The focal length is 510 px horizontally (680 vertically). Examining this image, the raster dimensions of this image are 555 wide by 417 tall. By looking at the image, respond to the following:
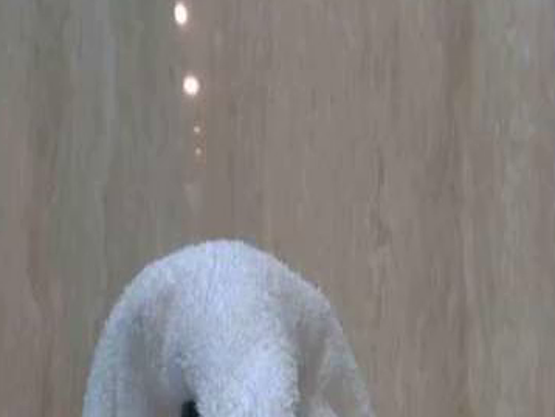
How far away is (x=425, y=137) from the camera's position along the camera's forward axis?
43.8 cm

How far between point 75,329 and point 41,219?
0.07m

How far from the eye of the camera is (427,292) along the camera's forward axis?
42.6 cm

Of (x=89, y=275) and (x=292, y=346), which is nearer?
(x=292, y=346)

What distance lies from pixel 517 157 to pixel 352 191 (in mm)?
137

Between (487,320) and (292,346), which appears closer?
(292,346)

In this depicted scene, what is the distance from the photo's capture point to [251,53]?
425 millimetres

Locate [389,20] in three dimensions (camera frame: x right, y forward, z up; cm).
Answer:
(9.1, 44.4, 11.5)

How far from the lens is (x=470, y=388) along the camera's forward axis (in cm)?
42.1

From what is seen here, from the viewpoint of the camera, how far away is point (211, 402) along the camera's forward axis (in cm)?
17.7

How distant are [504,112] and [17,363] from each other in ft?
1.39

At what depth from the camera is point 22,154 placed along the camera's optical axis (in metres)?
0.39

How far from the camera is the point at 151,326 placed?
8.19 inches

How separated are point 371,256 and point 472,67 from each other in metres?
0.15

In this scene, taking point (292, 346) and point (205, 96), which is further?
point (205, 96)

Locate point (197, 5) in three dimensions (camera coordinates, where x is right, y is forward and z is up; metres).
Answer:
(-0.067, 0.423, 0.125)

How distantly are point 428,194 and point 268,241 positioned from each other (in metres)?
0.13

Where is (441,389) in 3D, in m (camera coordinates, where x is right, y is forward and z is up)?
(0.129, 0.419, -0.109)

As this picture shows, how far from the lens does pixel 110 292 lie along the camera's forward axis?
0.39m

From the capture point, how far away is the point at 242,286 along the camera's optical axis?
0.20 metres

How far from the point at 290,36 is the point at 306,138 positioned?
0.214ft
